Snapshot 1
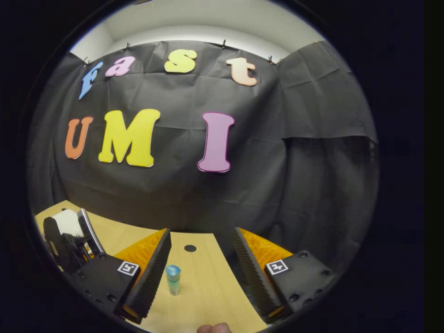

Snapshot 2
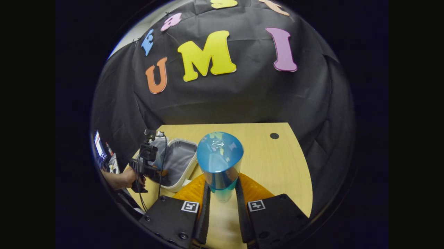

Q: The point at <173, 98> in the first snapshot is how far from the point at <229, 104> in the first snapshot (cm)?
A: About 29.4 cm
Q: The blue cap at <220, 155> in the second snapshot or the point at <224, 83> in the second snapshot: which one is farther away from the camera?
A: The point at <224, 83> in the second snapshot
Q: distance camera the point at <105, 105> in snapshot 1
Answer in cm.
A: About 60.4 cm
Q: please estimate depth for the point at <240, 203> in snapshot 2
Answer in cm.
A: About 8.3 cm
